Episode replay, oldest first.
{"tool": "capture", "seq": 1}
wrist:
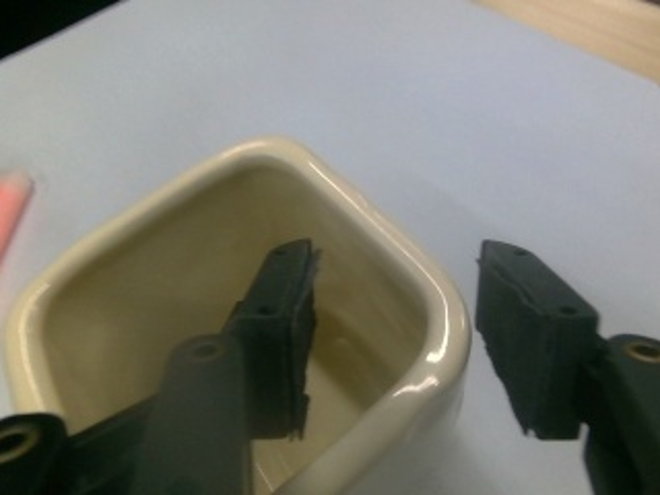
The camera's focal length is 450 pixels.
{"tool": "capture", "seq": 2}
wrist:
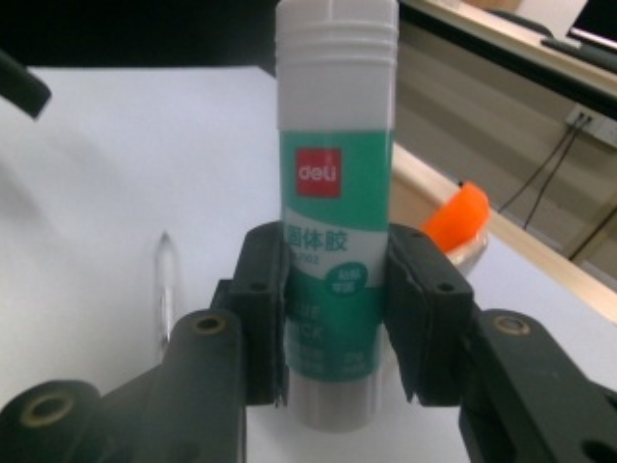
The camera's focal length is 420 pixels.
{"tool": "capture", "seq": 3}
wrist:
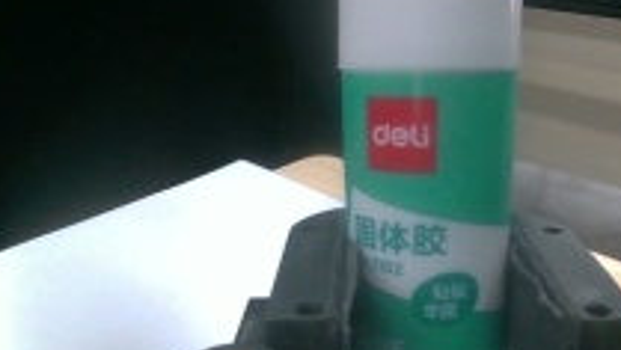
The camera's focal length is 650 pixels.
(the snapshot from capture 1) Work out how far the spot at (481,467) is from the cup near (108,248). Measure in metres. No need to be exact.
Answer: 0.14
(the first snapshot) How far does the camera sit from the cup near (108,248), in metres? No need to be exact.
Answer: 0.11
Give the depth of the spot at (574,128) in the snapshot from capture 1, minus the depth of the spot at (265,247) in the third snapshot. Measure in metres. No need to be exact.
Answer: -0.25
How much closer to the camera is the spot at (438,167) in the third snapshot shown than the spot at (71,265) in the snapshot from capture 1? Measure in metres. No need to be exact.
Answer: 0.02
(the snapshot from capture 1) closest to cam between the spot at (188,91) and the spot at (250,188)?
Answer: spot at (250,188)
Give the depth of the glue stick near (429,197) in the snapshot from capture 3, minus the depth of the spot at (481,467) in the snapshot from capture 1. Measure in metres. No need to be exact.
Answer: -0.07
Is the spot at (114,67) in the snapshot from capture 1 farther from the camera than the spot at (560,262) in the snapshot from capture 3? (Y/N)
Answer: Y
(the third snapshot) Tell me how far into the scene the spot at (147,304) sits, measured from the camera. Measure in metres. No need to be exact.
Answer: 0.43
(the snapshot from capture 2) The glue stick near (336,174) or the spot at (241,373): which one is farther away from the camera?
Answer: glue stick near (336,174)
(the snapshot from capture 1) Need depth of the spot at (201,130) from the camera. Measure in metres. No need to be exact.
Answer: 0.29
